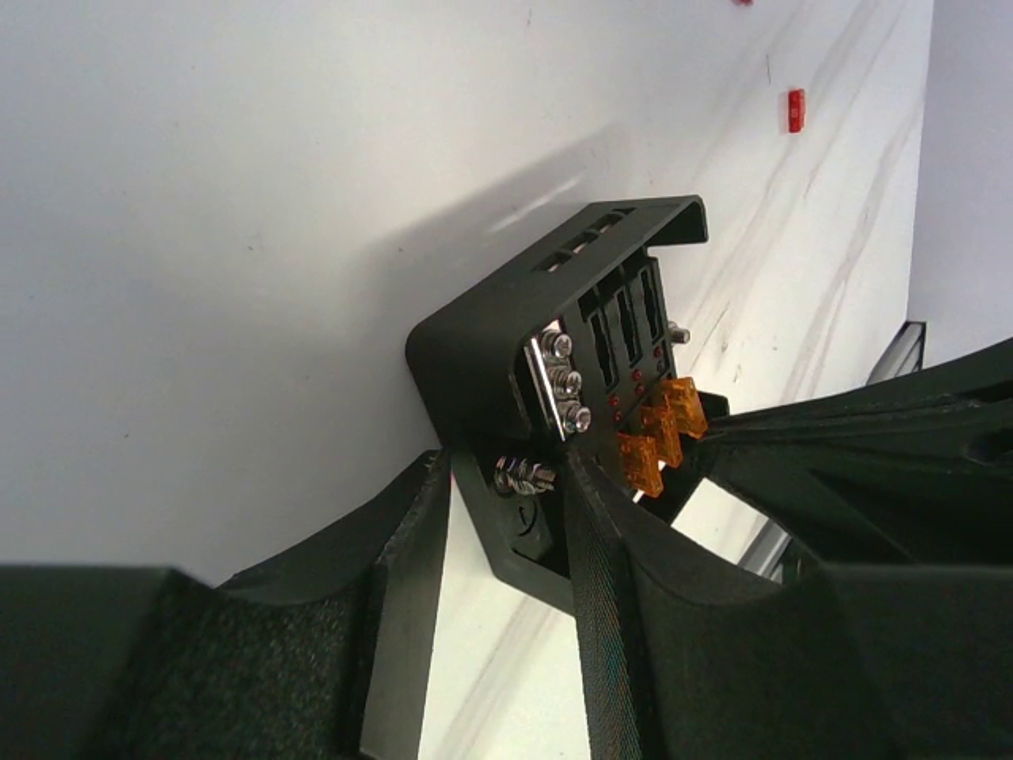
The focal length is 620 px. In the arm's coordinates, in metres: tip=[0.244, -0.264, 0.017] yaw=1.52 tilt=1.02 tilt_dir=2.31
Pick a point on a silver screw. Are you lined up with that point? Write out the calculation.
Silver screw: pixel (575, 415)
Where the gripper would land if lowered straight down: (480, 457)
Offset right in the picture ≈ 0.012 m
Offset up in the picture ≈ 0.012 m
Picture right, in the arm's axes = (cos(yaw), sin(yaw)) = (cos(1.52), sin(1.52)) = (0.051, 0.999)
Picture up, in the arm's axes = (-sin(yaw), cos(yaw)) = (-0.999, 0.051)
Move = offset right × picture right + offset up × picture up = 0.012 × (0.051, 0.999) + 0.012 × (-0.999, 0.051) = (-0.011, 0.013) m
New position = tip + move = (0.244, -0.264) + (-0.011, 0.013) = (0.233, -0.251) m
Length of the move = √((-0.011)² + 0.013²) = 0.017 m
Lined up (within 0.02 m)? 0.017 < 0.02, so yes
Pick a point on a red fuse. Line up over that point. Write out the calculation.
Red fuse: pixel (796, 98)
Where the gripper would land if lowered straight down: (480, 457)
Offset right in the picture ≈ 0.218 m
Offset up in the picture ≈ 0.116 m
Picture right, in the arm's axes = (cos(yaw), sin(yaw)) = (cos(1.52), sin(1.52)) = (0.051, 0.999)
Picture up, in the arm's axes = (-sin(yaw), cos(yaw)) = (-0.999, 0.051)
Move = offset right × picture right + offset up × picture up = 0.218 × (0.051, 0.999) + 0.116 × (-0.999, 0.051) = (-0.105, 0.224) m
New position = tip + move = (0.244, -0.264) + (-0.105, 0.224) = (0.139, -0.040) m
Length of the move = √((-0.105)² + 0.224²) = 0.247 m
Lined up already (within 0.02 m)? 0.247 ≥ 0.02, so no
